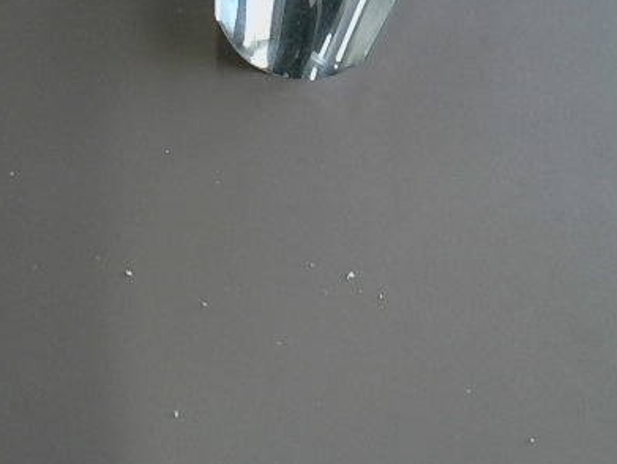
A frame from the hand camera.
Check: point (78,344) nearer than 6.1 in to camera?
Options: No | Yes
No
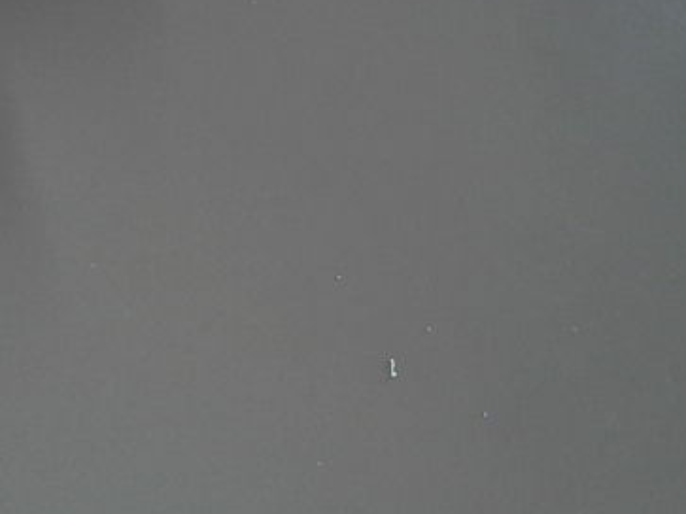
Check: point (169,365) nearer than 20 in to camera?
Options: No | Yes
Yes
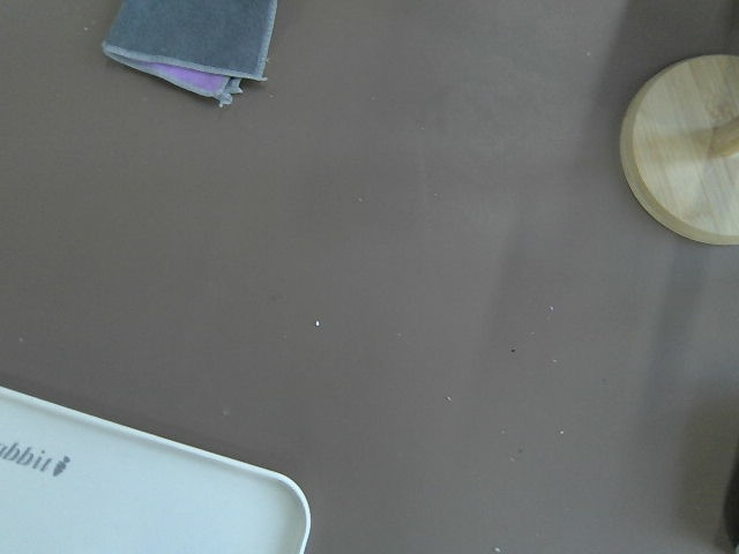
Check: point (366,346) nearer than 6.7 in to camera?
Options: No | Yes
No
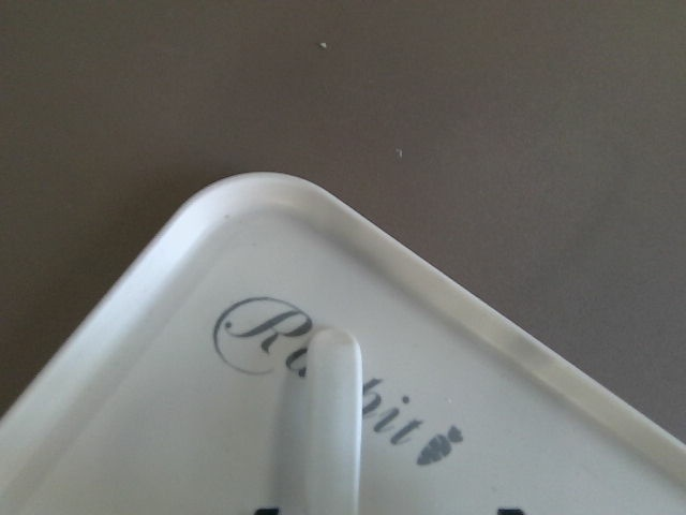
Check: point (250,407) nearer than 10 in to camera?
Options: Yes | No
Yes
